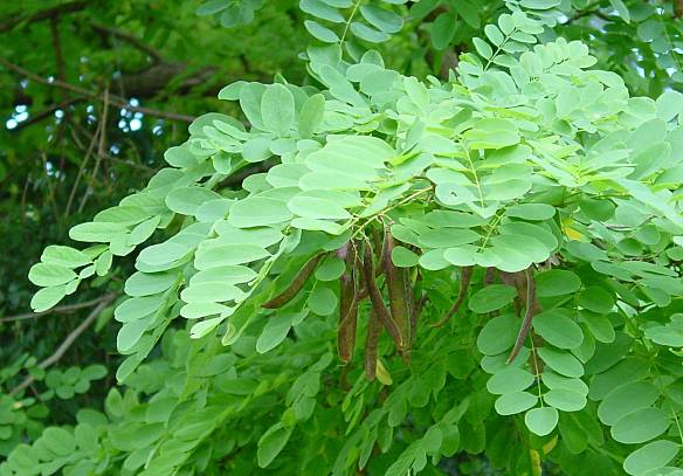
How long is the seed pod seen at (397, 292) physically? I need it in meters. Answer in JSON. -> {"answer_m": 0.09}
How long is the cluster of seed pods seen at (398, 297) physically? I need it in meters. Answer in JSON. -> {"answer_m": 0.19}
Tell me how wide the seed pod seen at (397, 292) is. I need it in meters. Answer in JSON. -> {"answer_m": 0.01}
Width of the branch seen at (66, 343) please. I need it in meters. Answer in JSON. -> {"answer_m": 0.01}
